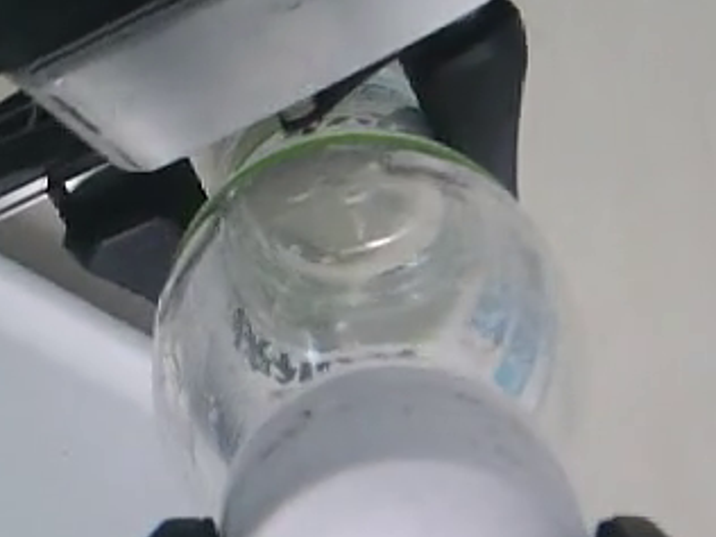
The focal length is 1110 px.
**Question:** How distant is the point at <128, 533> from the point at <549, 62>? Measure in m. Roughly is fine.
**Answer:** approx 0.19m

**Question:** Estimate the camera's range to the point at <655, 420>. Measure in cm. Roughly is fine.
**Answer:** I'd say 36cm.

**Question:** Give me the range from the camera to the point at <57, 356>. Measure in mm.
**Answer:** It's 321mm away.

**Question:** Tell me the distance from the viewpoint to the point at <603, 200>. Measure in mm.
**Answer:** The point at <603, 200> sits about 356mm away.

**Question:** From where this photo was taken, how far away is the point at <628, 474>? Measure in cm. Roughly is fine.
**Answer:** 35cm, roughly.

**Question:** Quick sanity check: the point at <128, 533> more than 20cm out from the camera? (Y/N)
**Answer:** Y

